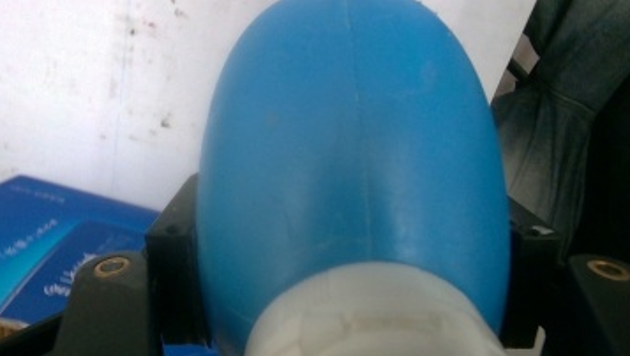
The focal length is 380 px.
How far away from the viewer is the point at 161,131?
1.063 feet

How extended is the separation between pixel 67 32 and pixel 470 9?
0.314 metres

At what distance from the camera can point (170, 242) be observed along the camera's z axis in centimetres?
7.6

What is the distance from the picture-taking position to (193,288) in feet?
0.256

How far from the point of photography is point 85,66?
30.4 centimetres

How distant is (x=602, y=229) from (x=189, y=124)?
433 mm

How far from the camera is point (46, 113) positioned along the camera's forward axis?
0.318 metres

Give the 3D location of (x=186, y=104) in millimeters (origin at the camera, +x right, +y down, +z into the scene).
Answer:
(-108, -61, 316)

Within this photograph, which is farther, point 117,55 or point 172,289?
point 117,55

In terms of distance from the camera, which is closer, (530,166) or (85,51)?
(85,51)

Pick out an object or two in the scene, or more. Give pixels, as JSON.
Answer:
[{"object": "bottle", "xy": [355, 147]}]

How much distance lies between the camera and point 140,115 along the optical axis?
319mm

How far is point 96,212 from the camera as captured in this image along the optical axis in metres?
0.319

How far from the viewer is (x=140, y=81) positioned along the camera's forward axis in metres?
0.310

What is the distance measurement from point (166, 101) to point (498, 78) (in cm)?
27.1

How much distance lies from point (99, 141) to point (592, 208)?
50.1 cm

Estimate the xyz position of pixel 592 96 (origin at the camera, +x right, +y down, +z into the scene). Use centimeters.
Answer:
(30.3, -9.0, 43.2)

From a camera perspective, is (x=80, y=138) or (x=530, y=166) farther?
(x=530, y=166)
